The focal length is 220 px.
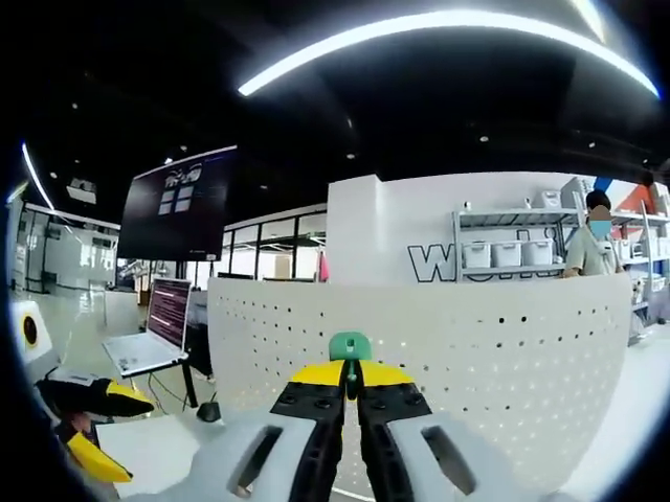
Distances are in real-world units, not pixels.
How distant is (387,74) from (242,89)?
1.24 meters

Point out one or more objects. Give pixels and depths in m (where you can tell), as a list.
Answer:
- plate (472, 336): 0.185 m
- dark wall screen (178, 204): 0.532 m
- laptop (147, 341)
- green hook (350, 344): 0.125 m
- person (590, 245)

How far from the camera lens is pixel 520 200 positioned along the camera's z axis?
2.03 meters

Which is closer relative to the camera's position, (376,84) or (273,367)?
(273,367)

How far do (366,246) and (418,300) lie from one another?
248.2cm

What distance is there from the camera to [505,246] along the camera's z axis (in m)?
1.69

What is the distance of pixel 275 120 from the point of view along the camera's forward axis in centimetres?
205.7

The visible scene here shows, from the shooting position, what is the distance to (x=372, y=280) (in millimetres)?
2588

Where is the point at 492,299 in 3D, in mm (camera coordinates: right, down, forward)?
(143, 41, 181)

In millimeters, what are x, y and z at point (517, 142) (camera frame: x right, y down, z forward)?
(2012, -1352, 1757)

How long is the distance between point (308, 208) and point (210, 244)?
11.870 feet

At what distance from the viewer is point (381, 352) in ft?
0.73

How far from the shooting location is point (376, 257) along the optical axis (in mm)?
2614

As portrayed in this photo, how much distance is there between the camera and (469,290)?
7.57 inches

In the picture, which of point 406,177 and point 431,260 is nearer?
point 431,260

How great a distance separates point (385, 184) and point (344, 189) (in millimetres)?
573

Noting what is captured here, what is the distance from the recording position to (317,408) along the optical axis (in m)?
0.06

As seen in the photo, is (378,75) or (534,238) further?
(534,238)
